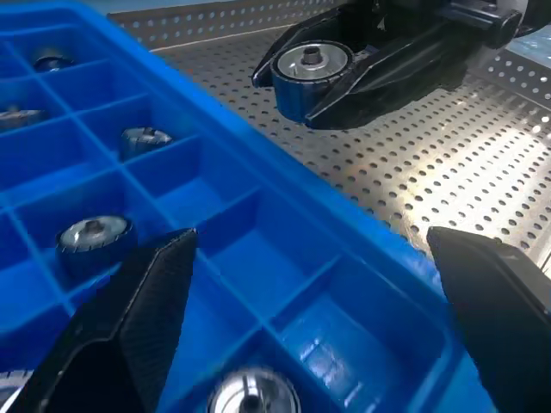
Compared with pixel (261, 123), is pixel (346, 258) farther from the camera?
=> No
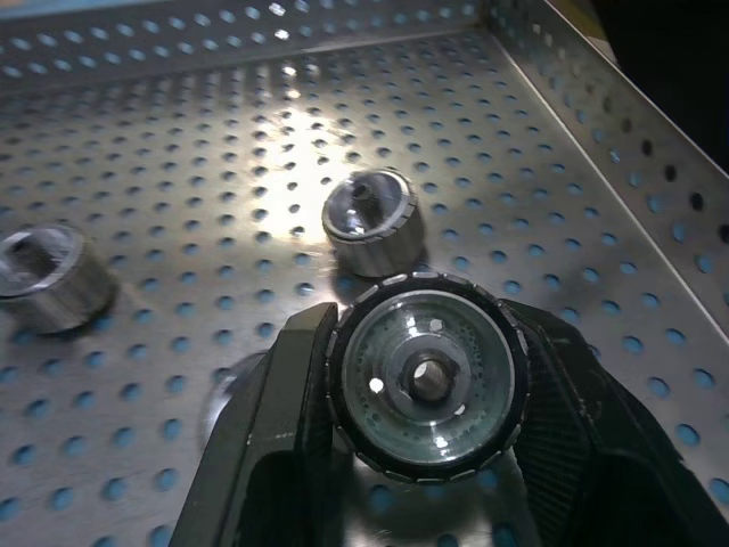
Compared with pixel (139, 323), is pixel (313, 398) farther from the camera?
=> No
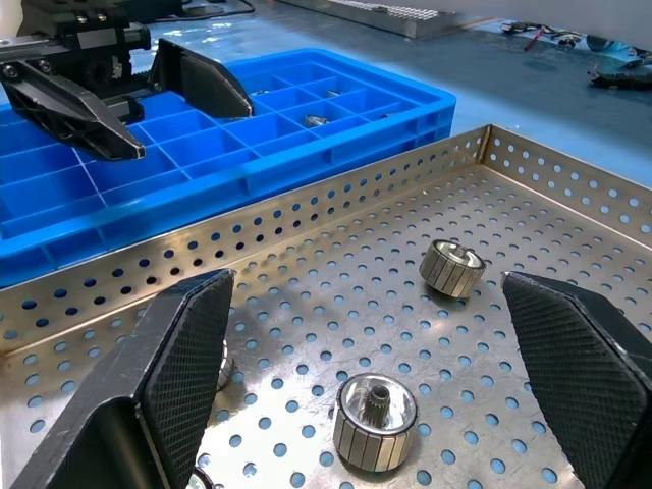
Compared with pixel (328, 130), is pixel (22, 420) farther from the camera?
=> No
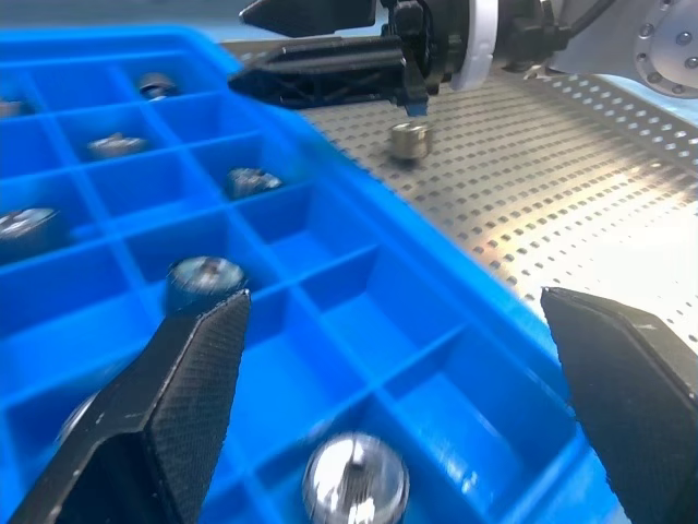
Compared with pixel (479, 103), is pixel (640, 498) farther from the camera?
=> No
